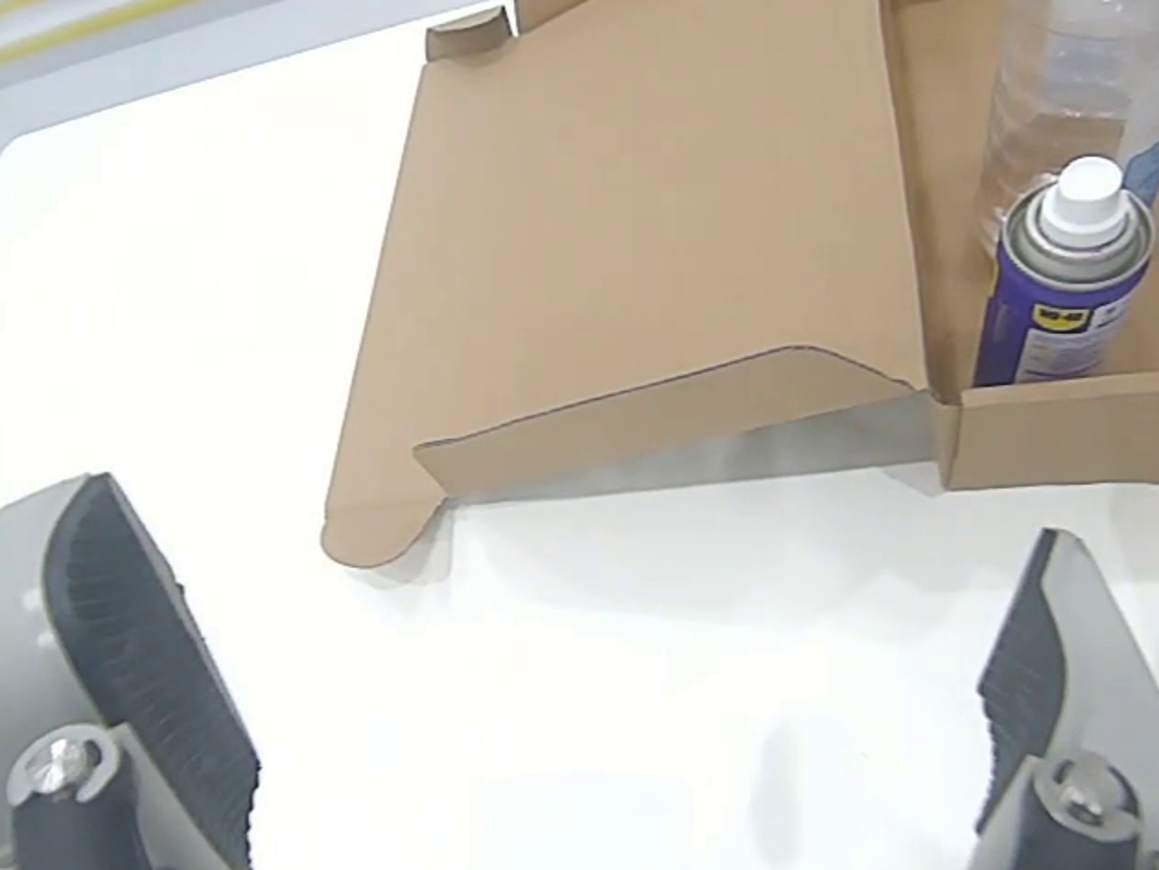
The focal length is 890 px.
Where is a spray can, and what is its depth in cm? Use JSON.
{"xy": [1073, 249], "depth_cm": 26.0}
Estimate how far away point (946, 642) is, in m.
0.316
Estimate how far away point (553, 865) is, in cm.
32.0
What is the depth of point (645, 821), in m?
0.319
